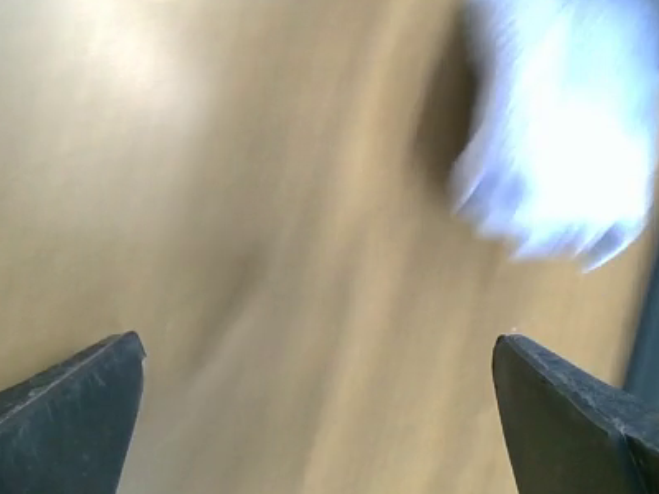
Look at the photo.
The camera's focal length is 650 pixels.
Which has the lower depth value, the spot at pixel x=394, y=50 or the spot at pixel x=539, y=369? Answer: the spot at pixel x=539, y=369
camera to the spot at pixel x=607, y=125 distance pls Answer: 20.5 centimeters
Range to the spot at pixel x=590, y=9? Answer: 20.2 centimeters
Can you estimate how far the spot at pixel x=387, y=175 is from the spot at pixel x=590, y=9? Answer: 8.1 centimeters
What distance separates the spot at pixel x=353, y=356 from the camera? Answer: 21.6 centimeters
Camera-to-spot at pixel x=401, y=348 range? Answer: 22.9 centimeters
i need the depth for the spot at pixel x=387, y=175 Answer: 21.7 centimeters
